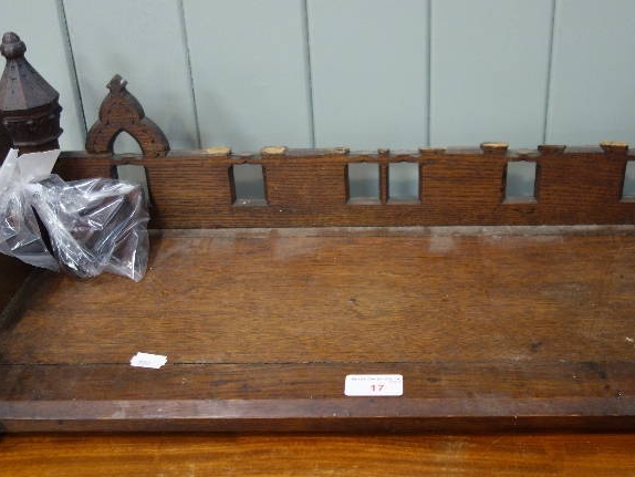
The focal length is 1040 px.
From the viewpoint of this photo, the wooden back panel at pixel x=440, y=187 is 692 mm away.
The range from the camera to the gothic pointed arch ornament at pixel x=125, y=122 is 671 mm.
From the viewpoint of this photo, pixel x=261, y=49 is 702 mm away.
The plastic bag at pixel x=65, y=219 is at a depth of 649 mm.
